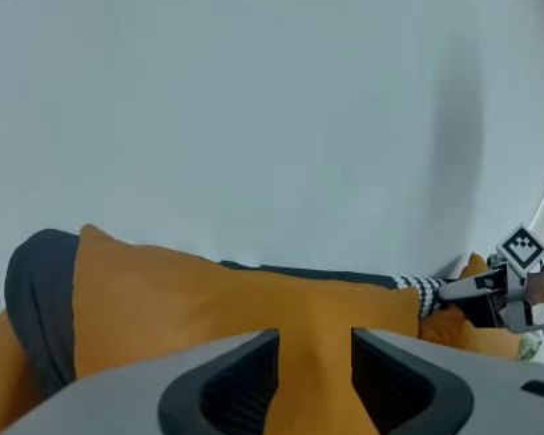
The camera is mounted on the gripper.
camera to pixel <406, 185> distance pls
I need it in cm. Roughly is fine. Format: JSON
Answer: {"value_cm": 38}
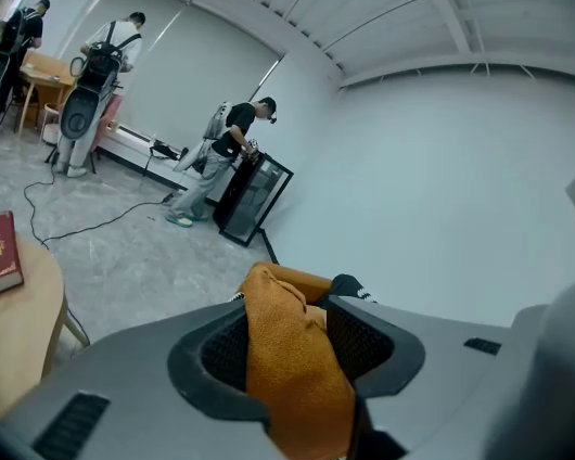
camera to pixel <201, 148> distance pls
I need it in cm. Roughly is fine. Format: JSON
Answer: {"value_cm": 135}
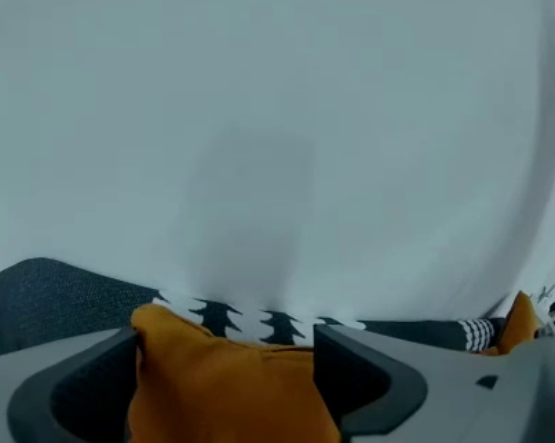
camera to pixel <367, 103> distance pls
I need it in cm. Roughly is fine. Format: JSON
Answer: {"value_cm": 16}
